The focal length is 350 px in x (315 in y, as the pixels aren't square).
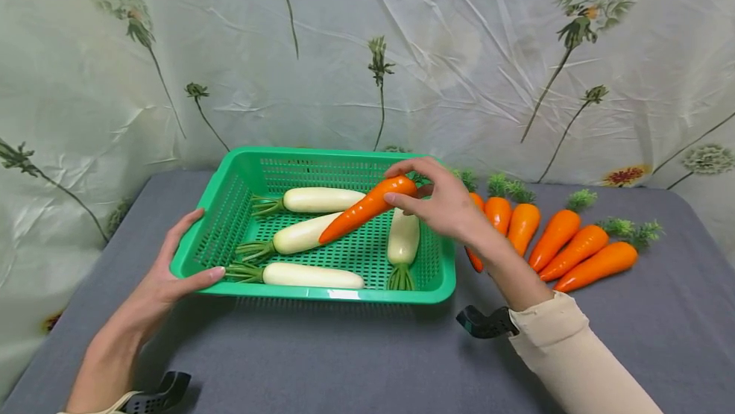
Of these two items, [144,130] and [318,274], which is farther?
[144,130]

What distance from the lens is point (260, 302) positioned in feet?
1.680

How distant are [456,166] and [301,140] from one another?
0.299 metres

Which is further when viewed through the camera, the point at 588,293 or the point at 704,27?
the point at 588,293

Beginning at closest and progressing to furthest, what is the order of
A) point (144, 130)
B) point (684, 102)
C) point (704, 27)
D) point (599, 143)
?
point (704, 27) → point (684, 102) → point (599, 143) → point (144, 130)

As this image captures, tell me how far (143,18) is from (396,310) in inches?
22.50

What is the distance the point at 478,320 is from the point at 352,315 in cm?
18.9

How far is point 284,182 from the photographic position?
612mm

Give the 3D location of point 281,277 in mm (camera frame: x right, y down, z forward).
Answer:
(-119, 108, 496)

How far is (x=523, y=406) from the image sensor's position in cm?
42.6

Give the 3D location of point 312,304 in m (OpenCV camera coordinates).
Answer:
(-0.078, 0.155, 0.509)

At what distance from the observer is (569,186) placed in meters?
0.663

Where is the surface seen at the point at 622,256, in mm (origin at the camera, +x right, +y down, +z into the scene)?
(384, 82, 508)

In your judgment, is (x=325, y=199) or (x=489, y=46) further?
(x=325, y=199)

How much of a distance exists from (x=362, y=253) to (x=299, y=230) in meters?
0.109

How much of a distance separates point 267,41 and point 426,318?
19.51 inches

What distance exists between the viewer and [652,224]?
1.699 ft

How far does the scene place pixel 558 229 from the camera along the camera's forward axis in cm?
55.3

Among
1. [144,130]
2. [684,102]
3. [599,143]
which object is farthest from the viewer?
[144,130]

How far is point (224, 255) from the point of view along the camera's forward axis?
52.1cm

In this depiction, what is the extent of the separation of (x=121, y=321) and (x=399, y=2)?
1.728ft

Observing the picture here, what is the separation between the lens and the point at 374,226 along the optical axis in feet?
1.934

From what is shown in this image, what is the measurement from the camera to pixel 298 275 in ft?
1.623
